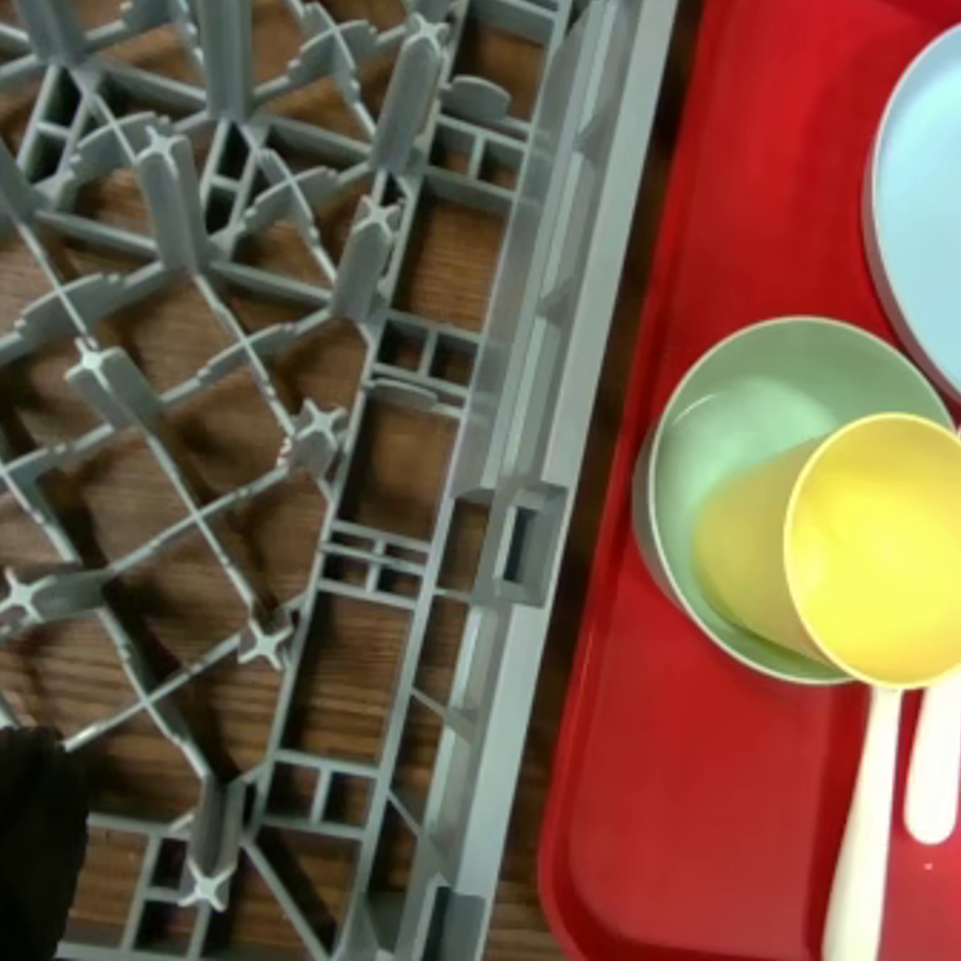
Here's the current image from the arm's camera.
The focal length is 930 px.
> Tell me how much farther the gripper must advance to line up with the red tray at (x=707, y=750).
About 18.0 cm, forward only.
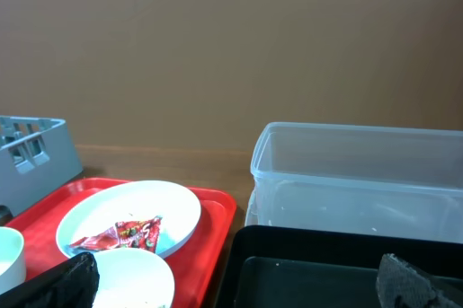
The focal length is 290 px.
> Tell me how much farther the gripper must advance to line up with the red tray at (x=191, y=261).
About 19.1 cm, forward only.
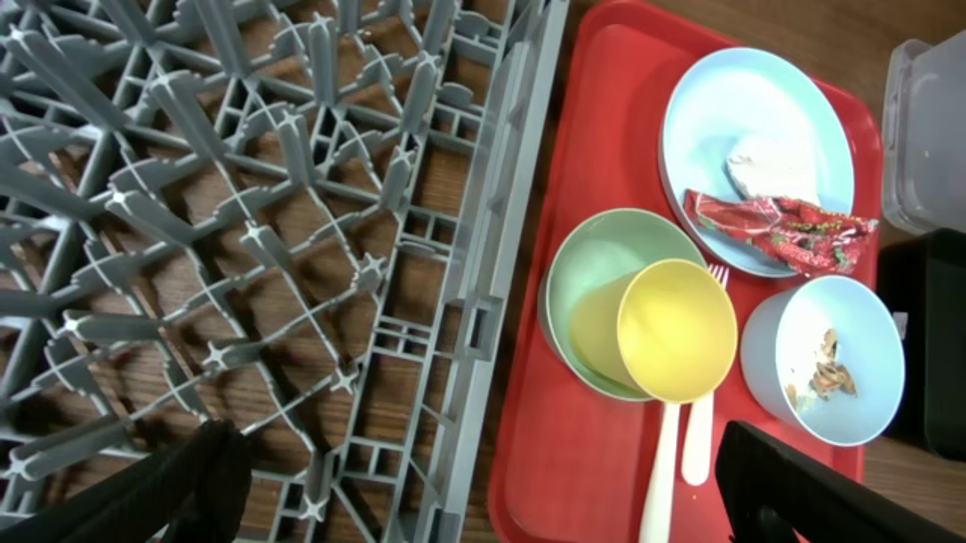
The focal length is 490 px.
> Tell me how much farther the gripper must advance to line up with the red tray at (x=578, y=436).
About 17.9 cm, forward only.
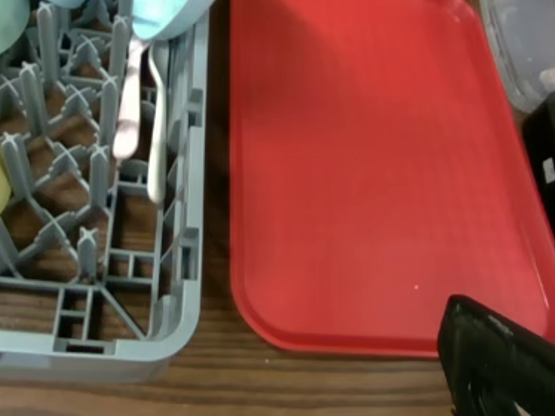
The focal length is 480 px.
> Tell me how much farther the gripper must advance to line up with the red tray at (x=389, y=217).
About 27.9 cm, forward only.
